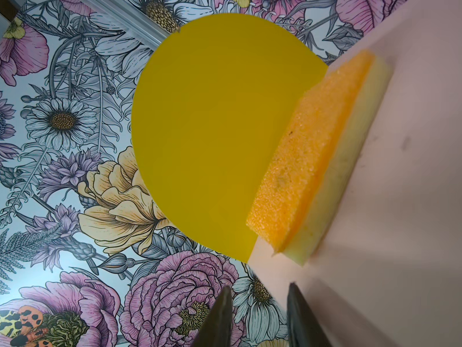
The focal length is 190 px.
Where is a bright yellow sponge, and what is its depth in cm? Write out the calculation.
Pixel: (305, 180)
Edges: (275, 250), (362, 51)
Size in the image = √((362 - 275)² + (250 - 51)²) = 217 px
Actual size ≈ 11.6 cm
Distance from the camera = focal length · actual size / size in the image = 190 · 11.6 / 217 = 10.2 cm
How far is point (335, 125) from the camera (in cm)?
10.5
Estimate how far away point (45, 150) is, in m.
0.437
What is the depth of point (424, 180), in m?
0.072
